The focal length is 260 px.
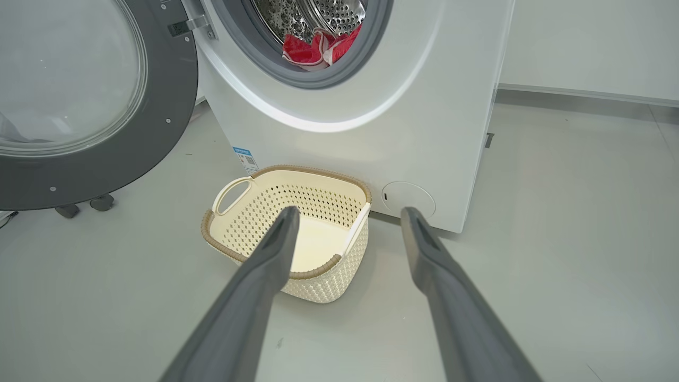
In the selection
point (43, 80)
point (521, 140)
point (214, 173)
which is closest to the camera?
point (43, 80)

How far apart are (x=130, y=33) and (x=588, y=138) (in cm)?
93.6

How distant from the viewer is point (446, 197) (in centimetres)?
42.1

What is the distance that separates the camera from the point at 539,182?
21.33 inches

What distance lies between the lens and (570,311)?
357 mm

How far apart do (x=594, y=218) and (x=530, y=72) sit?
0.44 meters

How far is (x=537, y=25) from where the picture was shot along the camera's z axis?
2.037 ft

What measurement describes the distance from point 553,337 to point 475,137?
0.29 metres

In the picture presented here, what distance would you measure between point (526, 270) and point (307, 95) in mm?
452

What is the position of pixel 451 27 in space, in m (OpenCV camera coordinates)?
(0.118, -0.167, 0.267)

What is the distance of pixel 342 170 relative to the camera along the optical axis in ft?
1.60

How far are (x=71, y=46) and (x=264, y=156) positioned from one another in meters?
0.34

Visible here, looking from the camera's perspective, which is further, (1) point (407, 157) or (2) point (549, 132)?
(2) point (549, 132)

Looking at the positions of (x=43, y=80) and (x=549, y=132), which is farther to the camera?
(x=549, y=132)

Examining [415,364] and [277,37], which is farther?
[277,37]

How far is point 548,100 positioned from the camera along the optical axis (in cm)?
75.7

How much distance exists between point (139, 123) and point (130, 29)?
128mm

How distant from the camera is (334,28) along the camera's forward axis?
0.42 m

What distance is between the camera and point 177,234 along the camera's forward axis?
24.24 inches

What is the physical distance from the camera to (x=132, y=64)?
0.36m

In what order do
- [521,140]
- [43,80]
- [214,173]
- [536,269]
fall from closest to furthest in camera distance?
[43,80] < [536,269] < [521,140] < [214,173]

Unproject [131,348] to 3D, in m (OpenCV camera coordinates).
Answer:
(-0.338, 0.263, 0.420)

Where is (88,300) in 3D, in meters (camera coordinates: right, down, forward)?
(-0.502, 0.224, 0.511)
